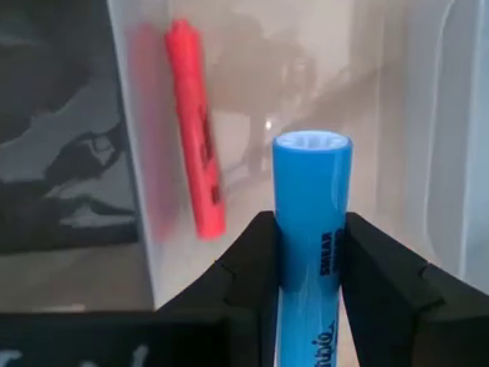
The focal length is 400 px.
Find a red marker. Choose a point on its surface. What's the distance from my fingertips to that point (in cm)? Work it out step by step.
Where the fingertips would meet: at (311, 234), depth ≈ 11.0 cm
Red marker: at (194, 125), depth ≈ 21.5 cm
Ahead = object depth - fingertip depth = 21.5 - 11.0 = 10.5 cm
Right of the fingertips ≈ -5.2 cm
Down from the fingertips ≈ -4.0 cm
Straight-line distance = √(ahead² + right² + down²) = √(10.5² + (-5.2)² + (-4.0)²) = 12.4 cm
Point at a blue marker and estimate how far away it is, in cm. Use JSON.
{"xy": [307, 235], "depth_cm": 9.0}
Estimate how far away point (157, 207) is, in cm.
24.9
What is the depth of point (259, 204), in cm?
25.7
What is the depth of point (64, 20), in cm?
21.0
